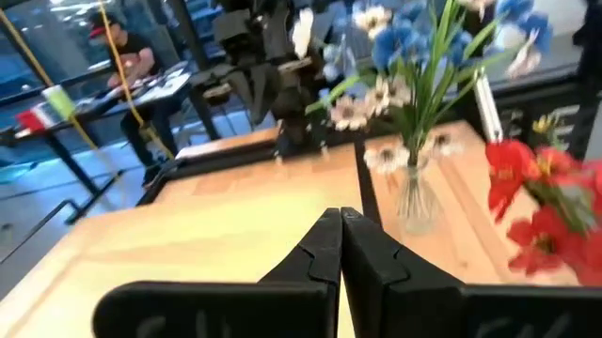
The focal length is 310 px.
Operator: Give me the depth of the spot at x=525, y=94. Measure in feet. Number only.
Robot: 2.0
Operator: Give me the depth of the spot at x=21, y=237. Measure in feet. Number only.
Robot: 8.4
Operator: Give me the depth of the spot at x=308, y=182. Measure in feet. Number only.
Robot: 1.2
Operator: Give me the depth of the spot at x=150, y=109. Measure in feet. Number only.
Robot: 7.0
